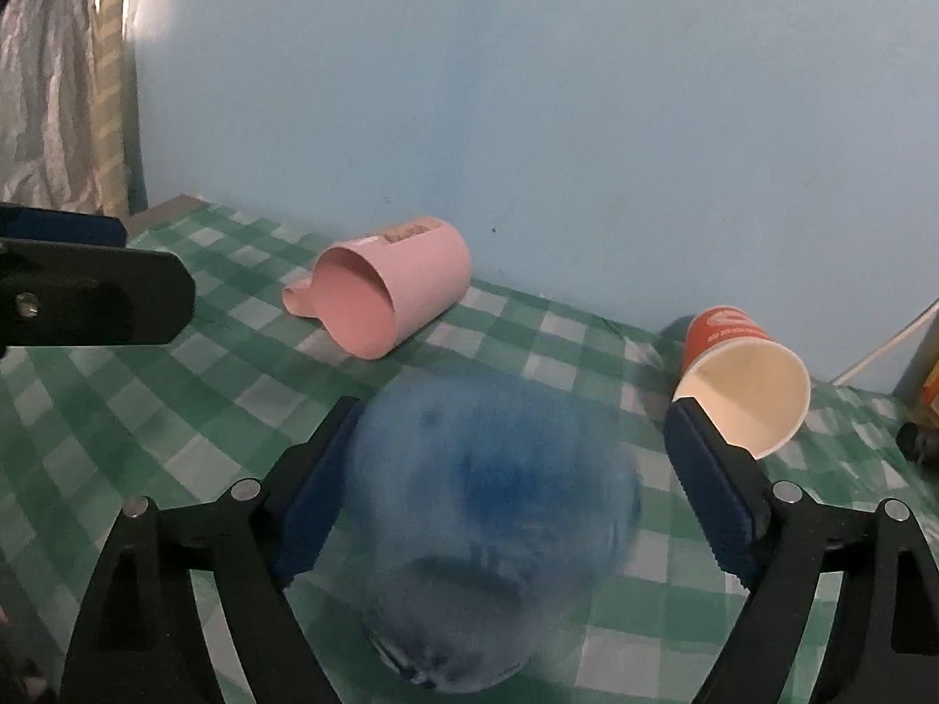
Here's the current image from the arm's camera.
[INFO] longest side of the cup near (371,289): 11.3 cm
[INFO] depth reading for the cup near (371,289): 29.9 cm
